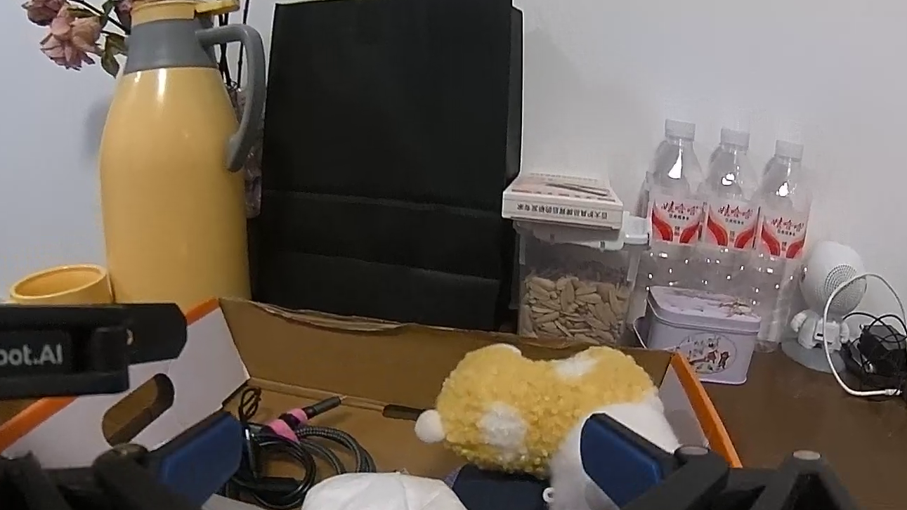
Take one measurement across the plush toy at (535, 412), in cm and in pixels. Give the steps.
Physical size ≈ 5.1 cm
Edge pixels: (533, 474), (537, 360)
Size in the image = sqrt((537 - 533)^2 + (474 - 360)^2) = 114 px
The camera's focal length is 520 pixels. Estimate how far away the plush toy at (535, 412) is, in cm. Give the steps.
Depth = focal length * physical size / size in the image = 520 * 5.1 / 114 = 23.3 cm
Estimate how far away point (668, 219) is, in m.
0.461
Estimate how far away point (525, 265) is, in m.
0.450
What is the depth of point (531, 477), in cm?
22.2
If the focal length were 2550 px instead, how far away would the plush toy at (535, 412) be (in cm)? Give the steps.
Depth = focal length * physical size / size in the image = 2550 * 5.1 / 114 = 114.1 cm
